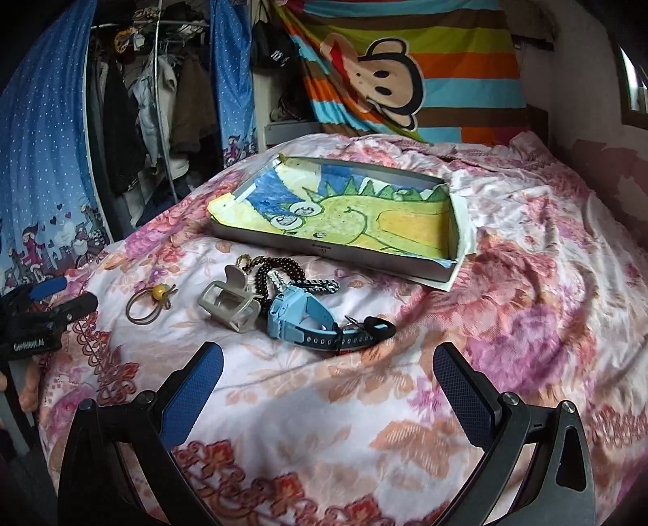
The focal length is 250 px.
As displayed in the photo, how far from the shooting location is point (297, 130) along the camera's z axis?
1291mm

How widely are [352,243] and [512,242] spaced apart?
27.5 centimetres

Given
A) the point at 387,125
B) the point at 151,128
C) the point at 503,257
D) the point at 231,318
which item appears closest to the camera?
the point at 231,318

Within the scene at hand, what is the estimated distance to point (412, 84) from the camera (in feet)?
3.836

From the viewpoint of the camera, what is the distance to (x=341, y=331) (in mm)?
202

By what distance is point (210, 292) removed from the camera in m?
0.243

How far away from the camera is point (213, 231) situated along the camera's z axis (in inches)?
13.81

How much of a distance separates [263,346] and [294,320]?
0.037 m

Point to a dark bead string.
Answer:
[279, 269]

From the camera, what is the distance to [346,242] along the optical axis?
333 mm

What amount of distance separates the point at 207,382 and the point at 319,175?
46.2 centimetres

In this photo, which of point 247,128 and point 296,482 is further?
point 247,128

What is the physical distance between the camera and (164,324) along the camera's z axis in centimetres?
22.6

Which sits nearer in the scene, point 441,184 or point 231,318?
point 231,318

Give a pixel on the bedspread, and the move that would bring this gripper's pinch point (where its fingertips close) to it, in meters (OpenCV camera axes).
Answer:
[506,291], offset (0.199, -0.016, 0.093)

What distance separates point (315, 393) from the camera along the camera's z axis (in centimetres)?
16.3

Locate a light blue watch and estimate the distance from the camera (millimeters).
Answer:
(301, 321), 224 millimeters

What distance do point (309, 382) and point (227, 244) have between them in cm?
23.9

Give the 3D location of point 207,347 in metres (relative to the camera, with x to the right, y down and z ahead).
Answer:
(-0.052, 0.033, 0.097)

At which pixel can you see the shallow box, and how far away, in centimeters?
(336,247), 29.3 centimeters

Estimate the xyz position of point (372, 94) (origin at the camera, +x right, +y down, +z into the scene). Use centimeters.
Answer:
(29.1, -111.3, 124.5)
